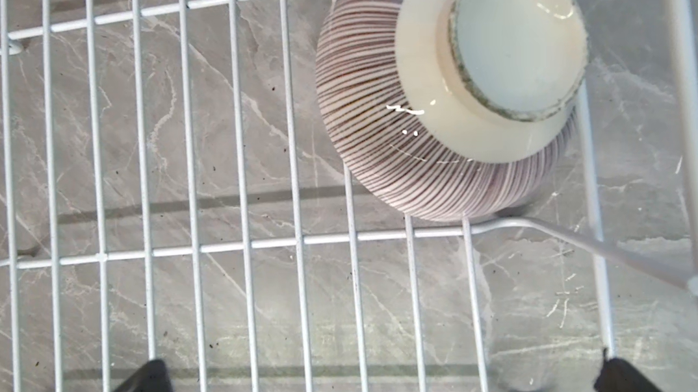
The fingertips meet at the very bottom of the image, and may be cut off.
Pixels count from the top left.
1. How far off is the small white ribbed bowl at column 435, row 183 from whoever took this picture?
[1] 285 millimetres
[2] 152 millimetres
2
2. What's the image-vertical offset of the small white ribbed bowl at column 435, row 183 from the gripper's line in the wrist camera?
up 4 millimetres
3. lateral delta fingertips to the small white ribbed bowl at column 435, row 183
right 19 millimetres
